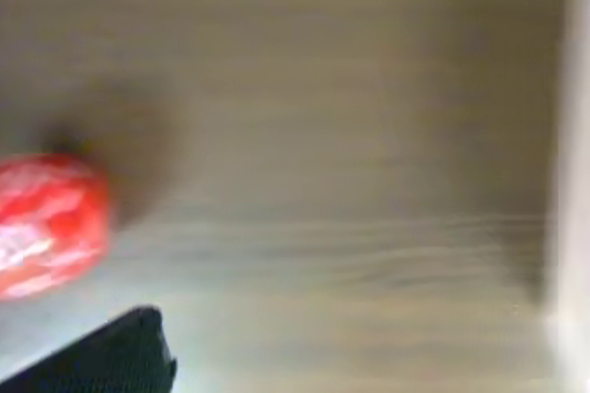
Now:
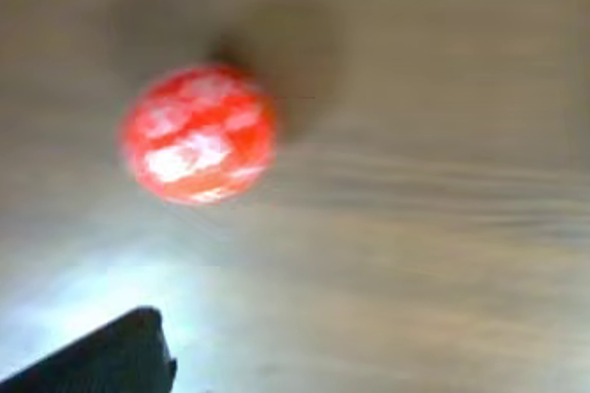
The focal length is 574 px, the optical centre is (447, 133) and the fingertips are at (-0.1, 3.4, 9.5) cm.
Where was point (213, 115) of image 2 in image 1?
[22, 205]
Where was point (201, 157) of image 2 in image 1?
[14, 249]
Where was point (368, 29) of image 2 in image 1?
[197, 104]
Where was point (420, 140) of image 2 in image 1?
[260, 206]
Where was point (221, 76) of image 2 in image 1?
[39, 165]
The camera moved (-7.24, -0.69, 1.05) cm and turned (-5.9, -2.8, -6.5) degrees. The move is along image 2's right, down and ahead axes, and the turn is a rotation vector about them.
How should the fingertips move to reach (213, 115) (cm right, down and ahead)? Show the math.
In image 1: (22, 205)
Lens distortion: small
With the camera's turn undone = (22, 205) rotated by (5.9, 2.8, 6.5) degrees = (63, 99)
Shift in x = 63 - 213 = -150 px
Pixels from centre = 63 - 447 = -384 px
Depth = (focal length × move right - pixels from centre × move ahead) / shift = (574 × (-7.24) - (-384) × 1.05) / (-150) = (-4155.76 - (-403.2)) / (-150) = -3752.56 / (-150) = 25.0 cm
Right of the camera = (x - centre x) × depth / focal length = (213 - 447) × 25.0 / 574 = -10.2 cm
Down from the camera = (y - centre y) × depth / focal length = (115 - 133) × 25.0 / 574 = -0.8 cm
Offset = (right, down, depth) - fingertips = (-10.2, -0.8, 25.0) - (-0.1, 3.4, 9.5) = (-10.1, -4.2, 15.5) cm
Between the fingers? no
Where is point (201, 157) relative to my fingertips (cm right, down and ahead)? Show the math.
In image 1: (14, 249)
Lens distortion: small
With the camera's turn undone = (14, 249) rotated by (5.9, 2.8, 6.5) degrees = (54, 140)
Shift in x = 54 - 201 = -147 px
Pixels from centre = 54 - 447 = -393 px
Depth = (focal length × move right - pixels from centre × move ahead) / shift = (574 × (-7.24) - (-393) × 1.05) / (-147) = (-4155.76 - (-412.65)) / (-147) = -3743.11 / (-147) = 25.5 cm
Right of the camera = (x - centre x) × depth / focal length = (201 - 447) × 25.5 / 574 = -10.9 cm
Down from the camera = (y - centre y) × depth / focal length = (157 - 133) × 25.5 / 574 = 1.1 cm
Offset = (right, down, depth) - fingertips = (-10.9, 1.1, 25.5) - (-0.1, 3.4, 9.5) = (-10.8, -2.3, 16.0) cm
Between the fingers? no
